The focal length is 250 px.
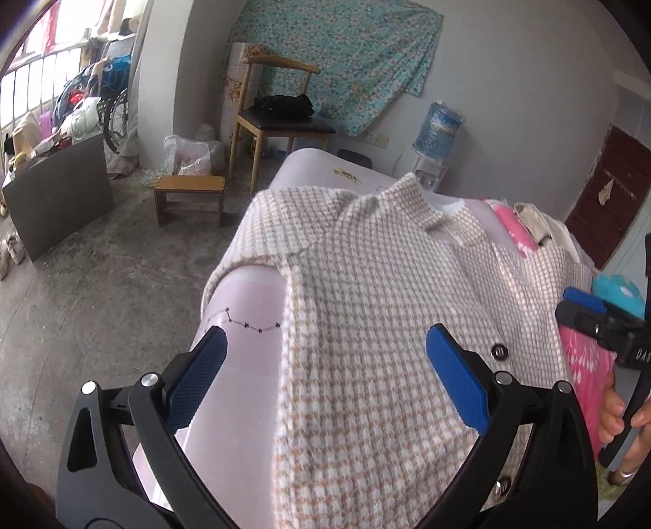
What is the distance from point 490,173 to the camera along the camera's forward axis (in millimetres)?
1731

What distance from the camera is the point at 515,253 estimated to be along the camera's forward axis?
0.458 meters

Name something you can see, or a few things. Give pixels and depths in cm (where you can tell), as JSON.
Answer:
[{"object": "low stool", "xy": [189, 195]}, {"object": "bare lilac sheet", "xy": [252, 358], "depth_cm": 20.2}]

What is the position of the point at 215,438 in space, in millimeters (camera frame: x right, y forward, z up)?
(-88, 145, -139)

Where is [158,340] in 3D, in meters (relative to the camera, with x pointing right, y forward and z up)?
(-0.521, 0.615, -0.248)

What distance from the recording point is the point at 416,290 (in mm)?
287

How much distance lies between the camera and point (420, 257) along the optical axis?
332mm

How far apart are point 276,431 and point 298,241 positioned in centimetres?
21.0

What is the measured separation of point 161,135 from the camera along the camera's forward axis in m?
1.112

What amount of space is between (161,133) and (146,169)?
10.70 inches

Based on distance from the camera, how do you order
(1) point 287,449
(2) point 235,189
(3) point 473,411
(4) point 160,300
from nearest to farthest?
(3) point 473,411, (1) point 287,449, (4) point 160,300, (2) point 235,189

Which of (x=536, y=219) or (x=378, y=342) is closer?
(x=378, y=342)

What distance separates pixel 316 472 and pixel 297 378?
0.082 metres

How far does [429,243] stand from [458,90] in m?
1.765

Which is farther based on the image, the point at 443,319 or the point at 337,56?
the point at 337,56

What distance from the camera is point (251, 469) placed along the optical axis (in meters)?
0.132

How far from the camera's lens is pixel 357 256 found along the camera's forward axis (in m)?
0.302

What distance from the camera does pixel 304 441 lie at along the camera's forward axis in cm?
15.6
